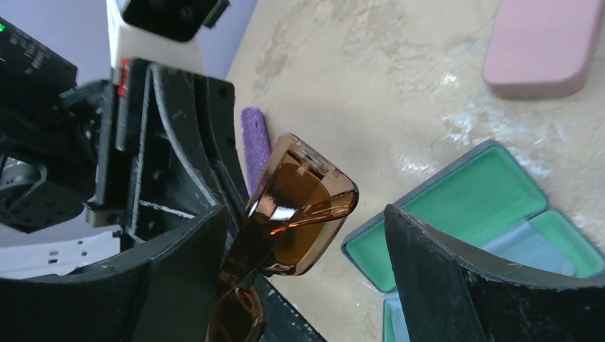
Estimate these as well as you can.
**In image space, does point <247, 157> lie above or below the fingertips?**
above

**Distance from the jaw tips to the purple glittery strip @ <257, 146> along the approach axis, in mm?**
about 269 mm

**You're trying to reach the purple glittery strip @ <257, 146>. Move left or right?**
left

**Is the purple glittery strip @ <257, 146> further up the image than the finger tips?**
yes

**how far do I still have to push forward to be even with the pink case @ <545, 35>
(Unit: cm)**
about 15.8 cm

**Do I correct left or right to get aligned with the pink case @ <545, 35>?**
right

